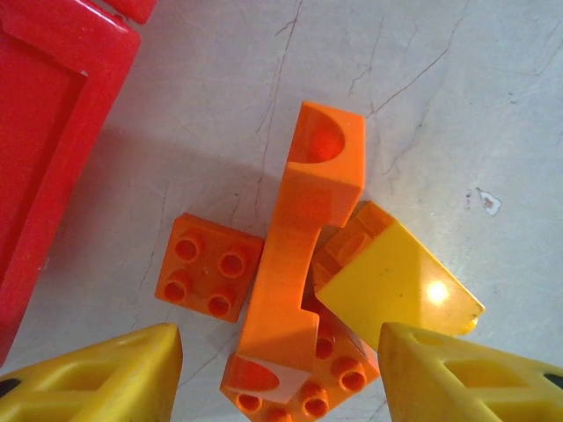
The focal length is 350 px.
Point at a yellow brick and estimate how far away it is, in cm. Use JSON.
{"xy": [396, 281], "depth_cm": 9.7}
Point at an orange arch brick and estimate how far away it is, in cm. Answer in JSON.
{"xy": [299, 255], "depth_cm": 9.1}
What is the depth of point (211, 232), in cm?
11.8
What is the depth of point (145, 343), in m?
0.08
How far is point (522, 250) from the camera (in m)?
0.12
